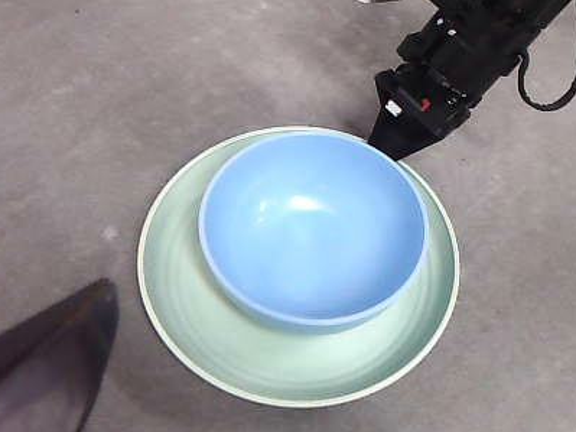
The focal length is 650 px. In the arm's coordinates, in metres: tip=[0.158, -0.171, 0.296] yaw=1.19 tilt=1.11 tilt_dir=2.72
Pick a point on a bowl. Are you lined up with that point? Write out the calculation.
Bowl: at (312, 230)
Going straight down, the gripper lands: below the picture
Error right in the picture ~ -0.012 m
Error up in the picture ~ 0.193 m
Picture right, in the arm's axes = (cos(yaw), sin(yaw)) = (cos(1.19), sin(1.19)) = (0.372, 0.928)
Picture up, in the arm's axes = (-sin(yaw), cos(yaw)) = (-0.928, 0.372)
Move = error right * picture right + error up * picture up = -0.012 * (0.372, 0.928) + 0.193 * (-0.928, 0.372) = (-0.184, 0.061) m
Goal = tip + move = (0.158, -0.171) + (-0.184, 0.061) = (-0.026, -0.110) m
Distance to move = sqrt((-0.184)**2 + 0.061**2) = 0.194 m
Lined up (within 0.02 m)? 0.194 >= 0.02, so no
